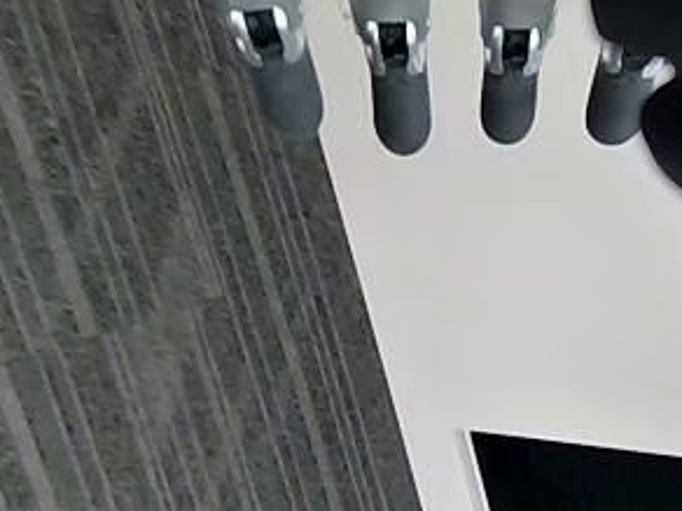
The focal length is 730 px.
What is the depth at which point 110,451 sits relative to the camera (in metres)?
0.643

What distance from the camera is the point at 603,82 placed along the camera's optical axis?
14.2 cm

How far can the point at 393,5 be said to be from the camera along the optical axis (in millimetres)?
141

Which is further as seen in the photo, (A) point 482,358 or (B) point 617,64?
(A) point 482,358

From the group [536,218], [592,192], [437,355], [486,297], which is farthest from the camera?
[437,355]

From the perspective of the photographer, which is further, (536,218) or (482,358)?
(482,358)

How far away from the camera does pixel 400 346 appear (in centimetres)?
75.0

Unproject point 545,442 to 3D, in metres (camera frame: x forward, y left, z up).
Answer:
(0.593, -0.173, -0.160)

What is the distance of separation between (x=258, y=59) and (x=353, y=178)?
589 millimetres

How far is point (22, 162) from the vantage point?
2.078ft

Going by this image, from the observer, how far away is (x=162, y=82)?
0.690m

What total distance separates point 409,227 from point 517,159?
0.165 metres

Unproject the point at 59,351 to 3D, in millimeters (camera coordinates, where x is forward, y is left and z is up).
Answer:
(633, 214, -76)

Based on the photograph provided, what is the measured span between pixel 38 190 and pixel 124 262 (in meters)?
0.083

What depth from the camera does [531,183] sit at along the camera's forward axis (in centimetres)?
53.6

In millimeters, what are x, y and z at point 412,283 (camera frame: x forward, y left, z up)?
(704, -70, -27)

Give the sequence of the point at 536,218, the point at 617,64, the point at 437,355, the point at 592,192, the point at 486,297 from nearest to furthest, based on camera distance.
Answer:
the point at 617,64
the point at 592,192
the point at 536,218
the point at 486,297
the point at 437,355

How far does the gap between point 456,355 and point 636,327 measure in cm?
22.2

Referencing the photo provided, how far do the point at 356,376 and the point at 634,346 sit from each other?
33.3 cm

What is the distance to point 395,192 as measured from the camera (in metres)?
0.689

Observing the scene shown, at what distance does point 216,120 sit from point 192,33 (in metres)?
0.078

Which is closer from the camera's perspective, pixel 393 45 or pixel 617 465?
pixel 393 45

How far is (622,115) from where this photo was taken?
0.470 ft
